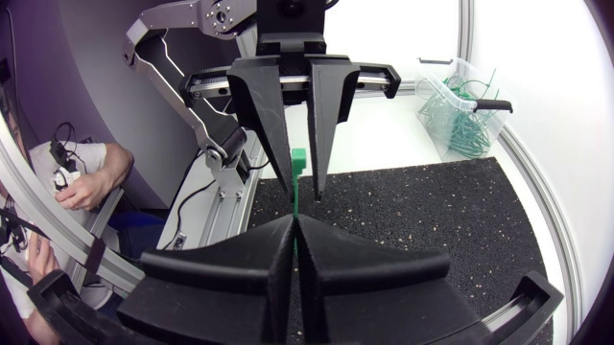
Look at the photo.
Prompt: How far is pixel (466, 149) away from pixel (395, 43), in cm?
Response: 41.6cm.

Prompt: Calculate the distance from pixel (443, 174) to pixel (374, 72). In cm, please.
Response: 35.6cm.

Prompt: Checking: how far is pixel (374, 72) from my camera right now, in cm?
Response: 15.2cm.

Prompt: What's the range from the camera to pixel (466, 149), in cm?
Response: 38.7cm.

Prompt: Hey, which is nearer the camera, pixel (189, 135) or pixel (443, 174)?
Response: Pixel (443, 174).

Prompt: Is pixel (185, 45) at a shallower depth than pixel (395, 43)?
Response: No.

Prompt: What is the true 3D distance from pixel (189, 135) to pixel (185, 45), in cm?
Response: 84.3cm.

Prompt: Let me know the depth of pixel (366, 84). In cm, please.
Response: 14.9cm.

